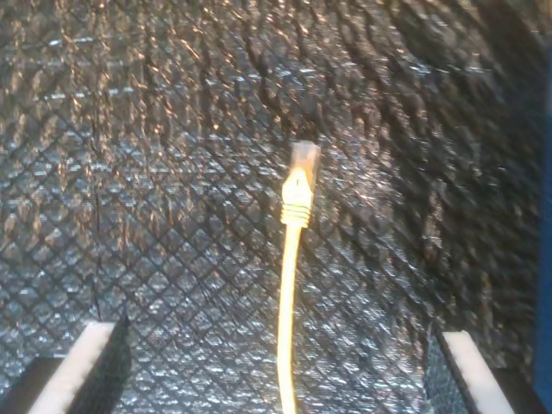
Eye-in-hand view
Find the depth of the spot at pixel (371,196).

Somewhere near 24.4 cm.

Tell me the distance from the camera to the spot at pixel (517,345).

Around 25.2 cm.

How far is the spot at pixel (23,207) from me, looking through this camera?

Depth: 23.4 cm.

Find the depth of the spot at pixel (83,164).

It's 23.5 cm away.

Could you estimate how far the spot at pixel (374,285) is from the camera?

I'd estimate 24.4 cm.

How far is the spot at pixel (255,163) from me, looking through this camera?

Its depth is about 24.1 cm.

